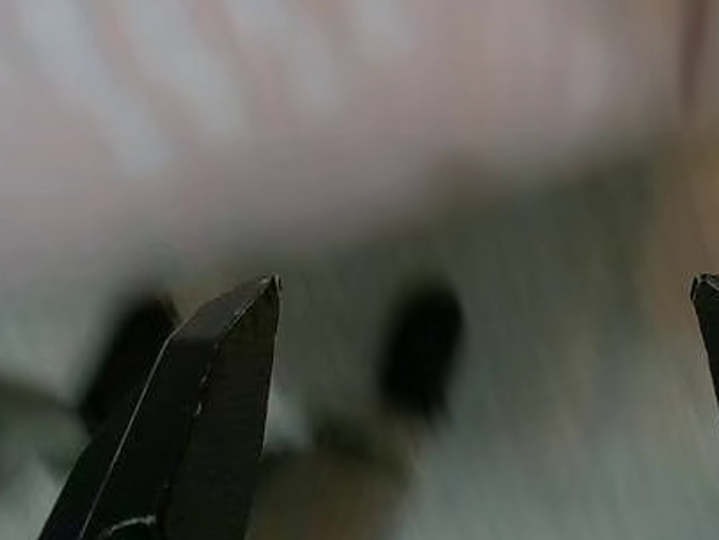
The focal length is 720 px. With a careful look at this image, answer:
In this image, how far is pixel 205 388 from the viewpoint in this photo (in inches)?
3.25

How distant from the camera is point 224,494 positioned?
0.284ft

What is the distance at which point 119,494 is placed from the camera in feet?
0.237

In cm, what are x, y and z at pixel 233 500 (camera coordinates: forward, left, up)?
(8.9, 1.5, -2.7)

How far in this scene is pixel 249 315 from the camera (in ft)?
0.326

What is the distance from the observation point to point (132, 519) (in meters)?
0.070

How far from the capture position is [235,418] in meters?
0.091

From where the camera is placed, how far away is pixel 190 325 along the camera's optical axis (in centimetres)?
9.6

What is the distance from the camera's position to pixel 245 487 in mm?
94

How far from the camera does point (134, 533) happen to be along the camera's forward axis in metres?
0.070
